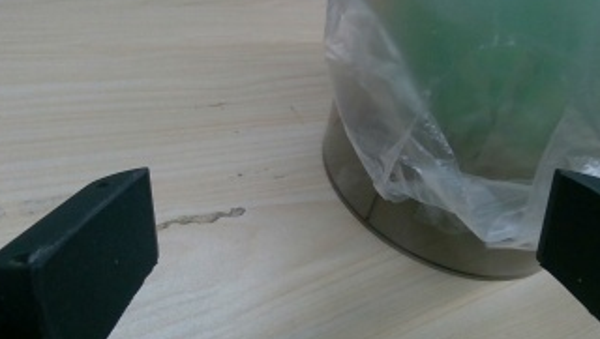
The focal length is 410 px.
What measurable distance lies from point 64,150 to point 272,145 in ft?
0.332

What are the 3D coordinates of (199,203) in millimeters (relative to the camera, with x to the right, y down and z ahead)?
(-45, 15, 186)

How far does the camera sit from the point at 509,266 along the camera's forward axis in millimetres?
179

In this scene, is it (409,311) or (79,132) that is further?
(79,132)

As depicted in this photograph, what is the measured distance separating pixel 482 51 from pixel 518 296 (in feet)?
0.401

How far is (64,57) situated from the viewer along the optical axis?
24.8 cm

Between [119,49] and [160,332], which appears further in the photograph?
[119,49]

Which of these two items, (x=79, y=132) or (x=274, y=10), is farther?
(x=274, y=10)

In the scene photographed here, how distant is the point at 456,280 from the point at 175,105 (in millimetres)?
174

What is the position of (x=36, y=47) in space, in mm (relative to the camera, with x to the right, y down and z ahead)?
(-162, -75, 250)

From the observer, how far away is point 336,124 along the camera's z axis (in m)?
0.202

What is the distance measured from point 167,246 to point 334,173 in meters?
0.087

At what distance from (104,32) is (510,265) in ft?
0.927

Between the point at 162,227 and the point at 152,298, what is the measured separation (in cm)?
3.2

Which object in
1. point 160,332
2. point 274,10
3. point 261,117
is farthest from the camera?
point 274,10

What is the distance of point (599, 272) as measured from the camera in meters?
0.077

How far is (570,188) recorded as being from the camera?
0.273 feet

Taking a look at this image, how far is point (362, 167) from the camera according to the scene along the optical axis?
186mm

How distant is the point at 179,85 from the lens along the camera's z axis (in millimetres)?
250

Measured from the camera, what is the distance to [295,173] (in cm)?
21.2

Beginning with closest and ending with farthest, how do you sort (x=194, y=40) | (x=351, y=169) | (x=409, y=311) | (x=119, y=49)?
1. (x=409, y=311)
2. (x=351, y=169)
3. (x=119, y=49)
4. (x=194, y=40)

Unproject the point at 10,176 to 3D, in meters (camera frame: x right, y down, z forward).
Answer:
(-0.125, 0.003, 0.178)

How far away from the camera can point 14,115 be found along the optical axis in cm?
20.4
